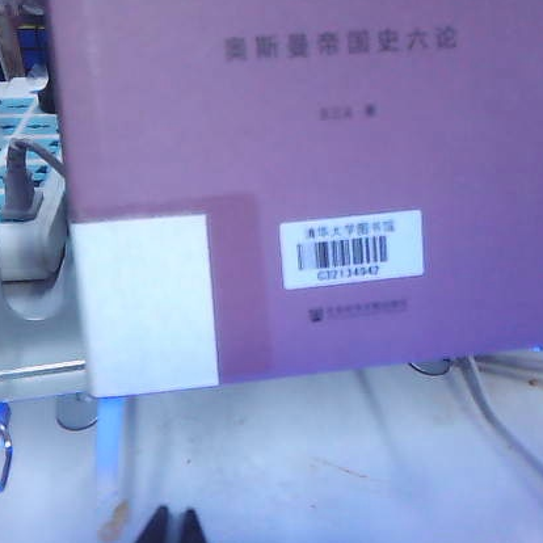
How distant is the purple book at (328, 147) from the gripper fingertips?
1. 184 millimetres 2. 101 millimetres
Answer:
2
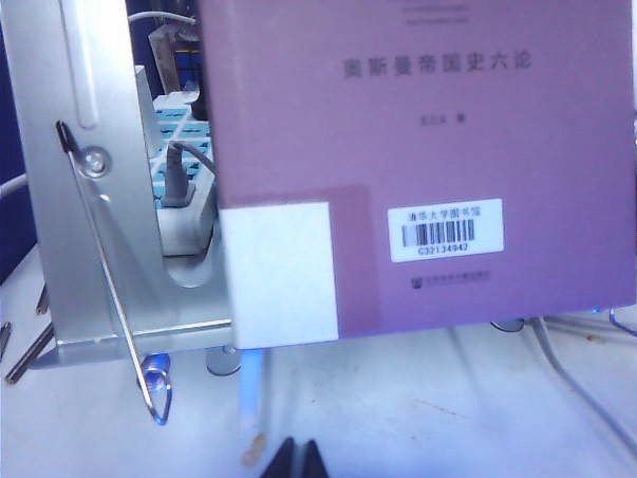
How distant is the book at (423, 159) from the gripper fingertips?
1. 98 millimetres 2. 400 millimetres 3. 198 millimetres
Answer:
1
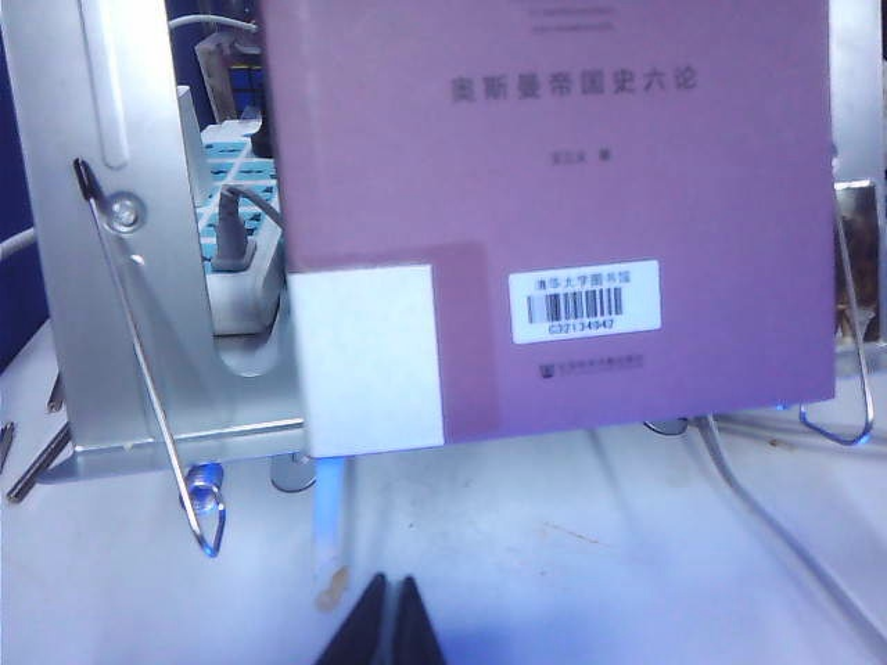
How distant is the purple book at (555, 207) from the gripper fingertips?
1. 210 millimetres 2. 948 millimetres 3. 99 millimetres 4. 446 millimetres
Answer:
3
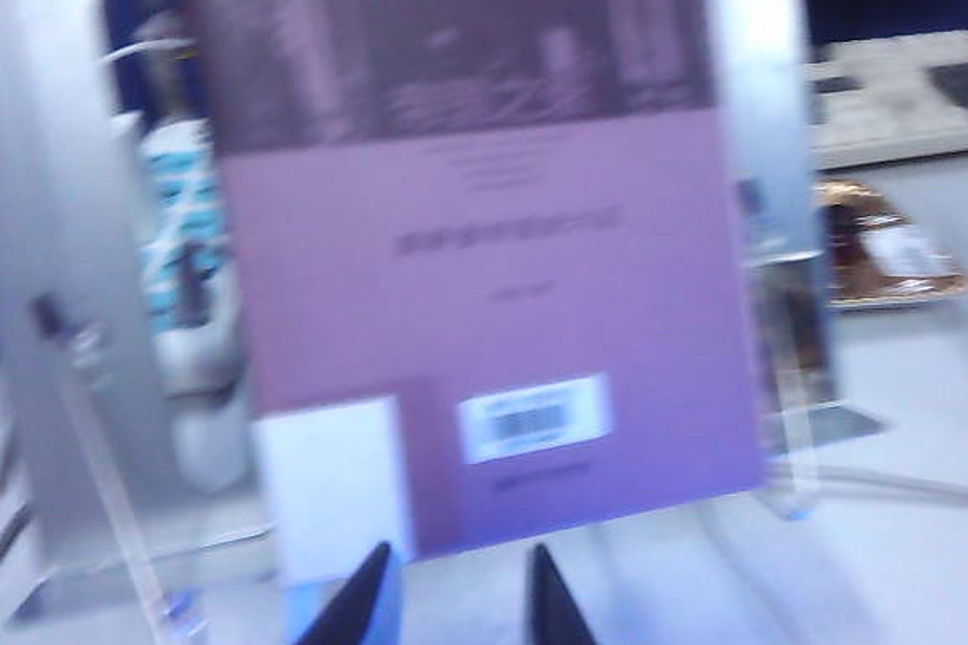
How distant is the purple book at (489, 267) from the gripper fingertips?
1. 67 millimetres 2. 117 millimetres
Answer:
2
